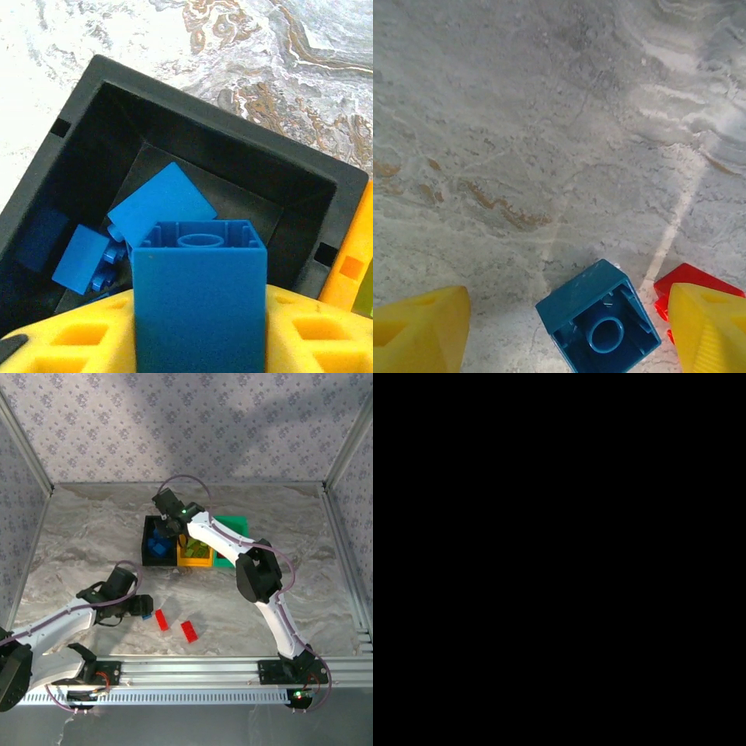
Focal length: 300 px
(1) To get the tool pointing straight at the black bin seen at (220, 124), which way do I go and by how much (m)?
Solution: right: 0.008 and up: 0.043
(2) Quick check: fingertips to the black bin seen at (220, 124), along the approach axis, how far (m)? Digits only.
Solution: 0.049
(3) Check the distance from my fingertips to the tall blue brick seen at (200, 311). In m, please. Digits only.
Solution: 0.024
